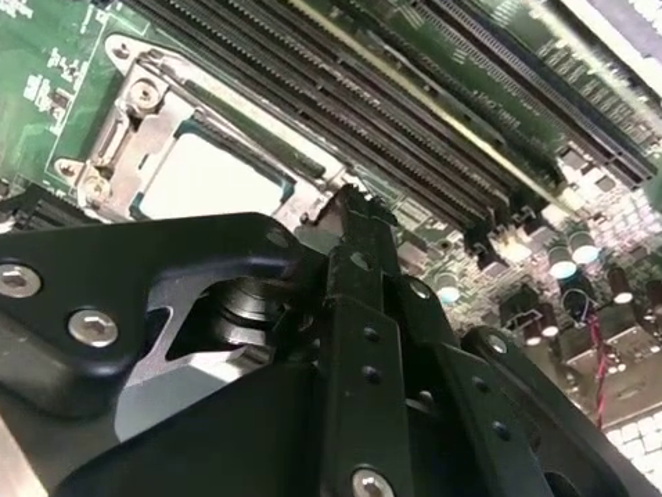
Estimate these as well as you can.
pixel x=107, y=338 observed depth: 2.7 in
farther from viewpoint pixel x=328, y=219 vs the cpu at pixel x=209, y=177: The cpu at pixel x=209, y=177
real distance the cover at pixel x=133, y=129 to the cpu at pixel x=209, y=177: 1.1 in
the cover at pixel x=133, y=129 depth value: 6.9 in
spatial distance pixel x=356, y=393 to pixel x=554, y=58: 4.7 in
